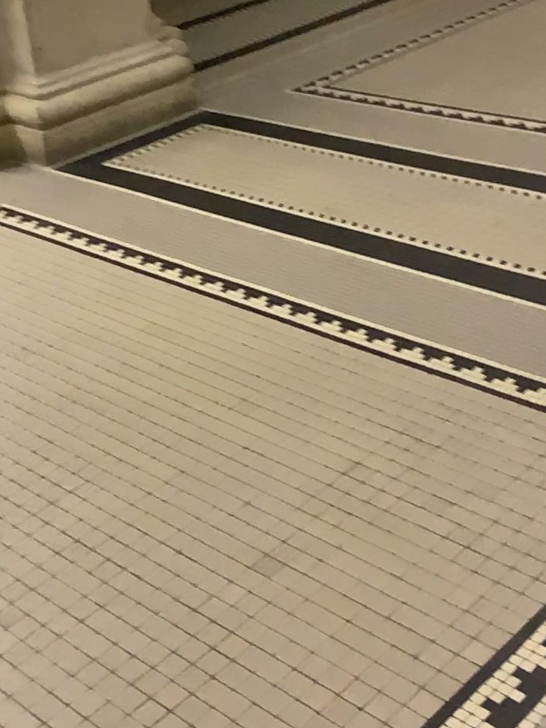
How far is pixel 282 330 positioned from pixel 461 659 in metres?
1.13

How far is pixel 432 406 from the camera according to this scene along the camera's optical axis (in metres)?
2.52

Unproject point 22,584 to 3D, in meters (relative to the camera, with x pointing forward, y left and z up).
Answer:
(2.13, 0.43, -0.38)

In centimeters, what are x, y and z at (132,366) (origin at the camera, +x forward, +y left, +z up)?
(278, 32, 0)

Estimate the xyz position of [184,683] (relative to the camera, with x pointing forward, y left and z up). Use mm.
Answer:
(1891, 134, -481)

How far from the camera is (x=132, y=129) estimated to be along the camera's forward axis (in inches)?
167

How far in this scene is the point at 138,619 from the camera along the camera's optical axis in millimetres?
2030

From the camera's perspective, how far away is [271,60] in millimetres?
4783

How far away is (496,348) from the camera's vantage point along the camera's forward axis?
2710 millimetres

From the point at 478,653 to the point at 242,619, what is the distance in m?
0.38

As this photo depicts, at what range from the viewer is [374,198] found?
3.54 metres

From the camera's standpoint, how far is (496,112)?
409cm

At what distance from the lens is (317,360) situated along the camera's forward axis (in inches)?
107

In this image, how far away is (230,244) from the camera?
131 inches
